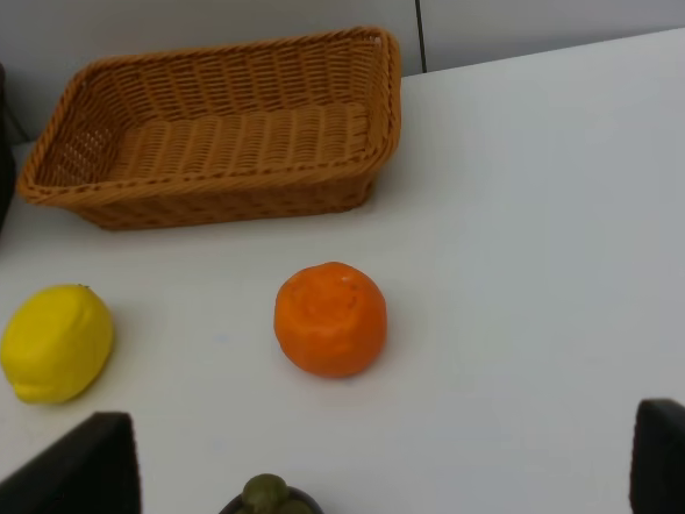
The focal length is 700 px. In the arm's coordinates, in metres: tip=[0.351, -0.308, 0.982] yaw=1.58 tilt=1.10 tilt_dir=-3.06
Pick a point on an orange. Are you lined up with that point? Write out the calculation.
Orange: pixel (332, 320)
Spot straight below the gripper: below the picture
Offset right in the picture ~ -0.053 m
Offset up in the picture ~ 0.188 m
Picture right, in the arm's axes = (cos(yaw), sin(yaw)) = (cos(1.58), sin(1.58)) = (-0.009, 1.000)
Picture up, in the arm's axes = (-sin(yaw), cos(yaw)) = (-1.000, -0.009)
Move = offset right * picture right + offset up * picture up = -0.053 * (-0.009, 1.000) + 0.188 * (-1.000, -0.009) = (-0.188, -0.055) m
Target = tip + move = (0.351, -0.308) + (-0.188, -0.055) = (0.163, -0.363) m
Length of the move = sqrt((-0.188)**2 + (-0.055)**2) = 0.196 m
Lined up (within 0.02 m)? 0.196 >= 0.02, so no
